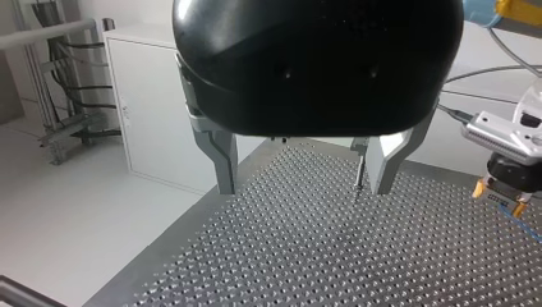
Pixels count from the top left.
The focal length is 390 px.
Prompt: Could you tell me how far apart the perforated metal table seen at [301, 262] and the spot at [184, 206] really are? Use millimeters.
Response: roughly 1367 millimeters

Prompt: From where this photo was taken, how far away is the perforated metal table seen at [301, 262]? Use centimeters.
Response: roughly 57.9 centimeters

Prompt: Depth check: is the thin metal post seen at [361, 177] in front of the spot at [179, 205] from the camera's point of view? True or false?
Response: true

